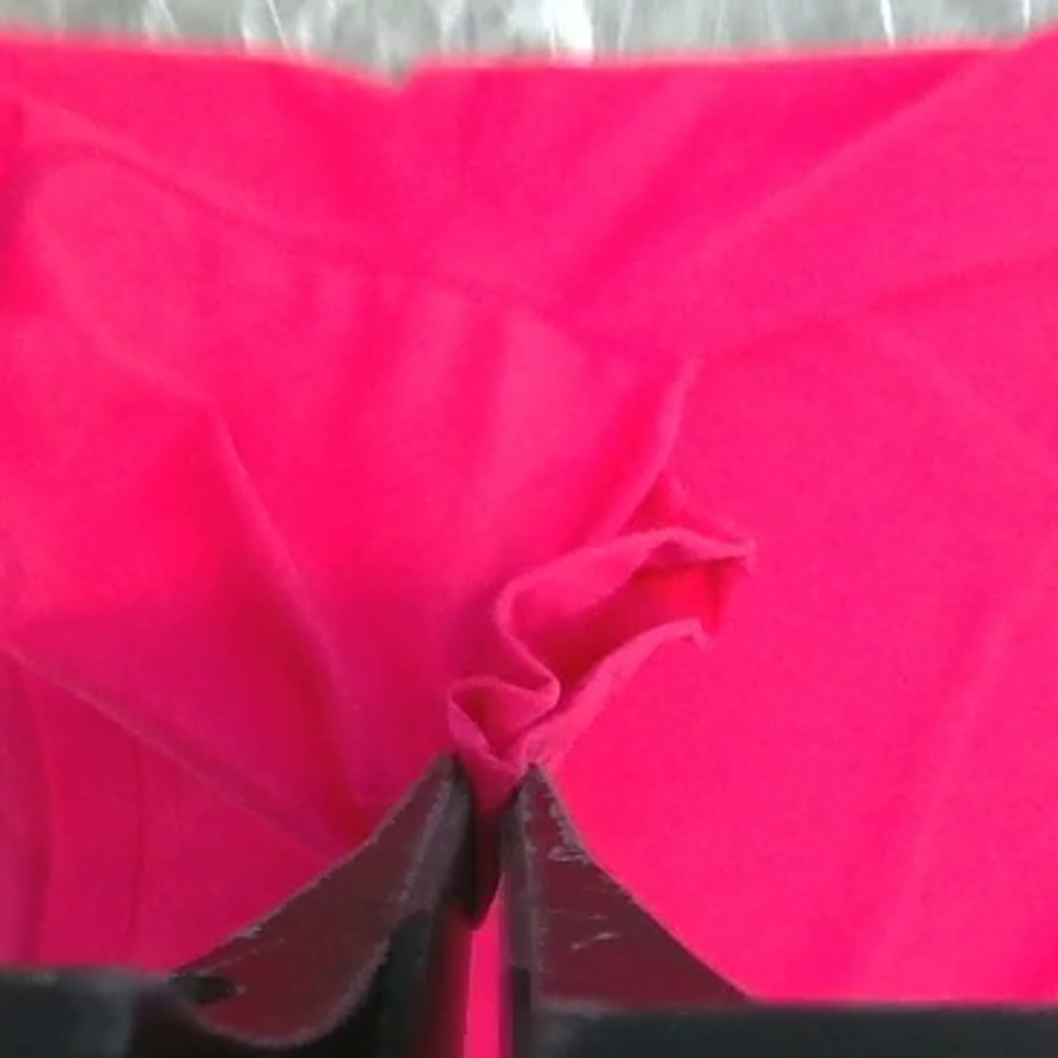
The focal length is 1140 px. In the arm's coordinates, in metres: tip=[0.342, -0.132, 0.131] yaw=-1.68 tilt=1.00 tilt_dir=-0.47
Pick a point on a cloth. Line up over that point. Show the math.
Cloth: at (859, 459)
Spot straight below the gripper: (298, 746)
Gap right in the image ≈ 0.172 m
Gap up in the image ≈ 0.079 m
Image right, in the arm's axes = (cos(yaw), sin(yaw)) = (cos(-1.68), sin(-1.68)) = (-0.109, -0.994)
Image up, in the arm's axes = (-sin(yaw), cos(yaw)) = (0.994, -0.109)
Move = gap right × image right + gap up × image up = 0.172 × (-0.109, -0.994) + 0.079 × (0.994, -0.109) = (0.060, -0.180) m
Target = tip + move = (0.342, -0.132) + (0.060, -0.180) = (0.402, -0.312) m
Distance to move = √(0.060² + (-0.180)²) = 0.190 m
Lined up before moving (within 0.02 m)? 0.190 ≥ 0.02, so no
